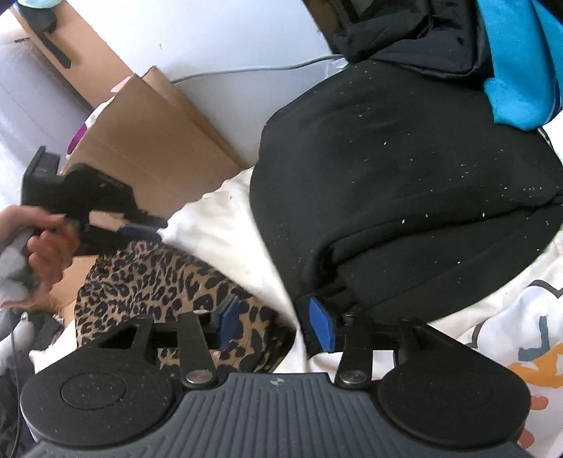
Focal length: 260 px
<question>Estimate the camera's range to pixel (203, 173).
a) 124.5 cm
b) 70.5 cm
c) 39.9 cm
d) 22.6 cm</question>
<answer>c</answer>
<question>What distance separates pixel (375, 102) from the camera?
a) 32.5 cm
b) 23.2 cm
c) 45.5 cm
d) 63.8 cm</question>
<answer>b</answer>
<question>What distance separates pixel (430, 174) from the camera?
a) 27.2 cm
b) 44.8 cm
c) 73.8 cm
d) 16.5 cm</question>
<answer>d</answer>
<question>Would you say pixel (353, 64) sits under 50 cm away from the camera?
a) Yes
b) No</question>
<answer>a</answer>
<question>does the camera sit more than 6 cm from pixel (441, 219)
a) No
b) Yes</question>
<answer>b</answer>
